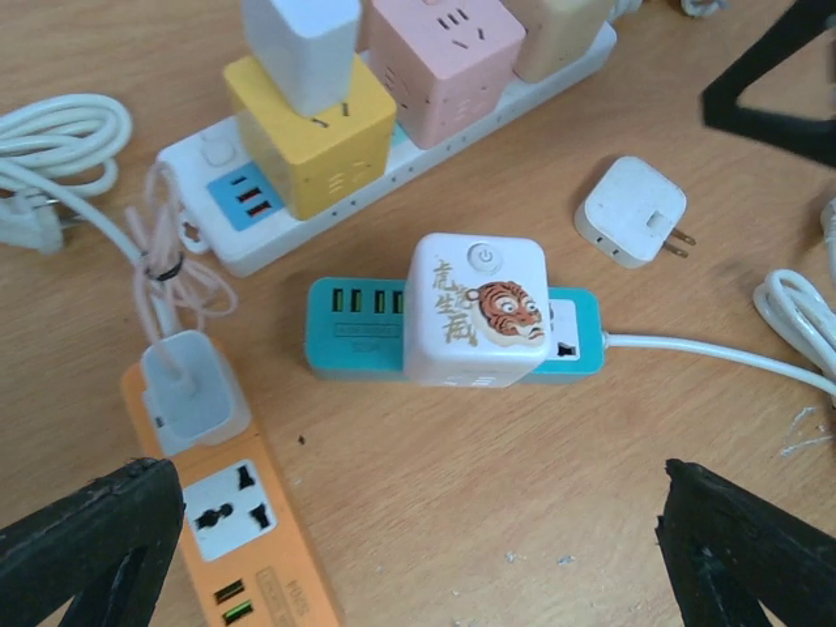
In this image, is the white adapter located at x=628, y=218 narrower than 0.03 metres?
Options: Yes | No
No
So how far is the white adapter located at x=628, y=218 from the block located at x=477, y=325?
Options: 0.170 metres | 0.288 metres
0.170 metres
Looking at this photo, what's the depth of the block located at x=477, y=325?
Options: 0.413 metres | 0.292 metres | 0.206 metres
0.206 metres
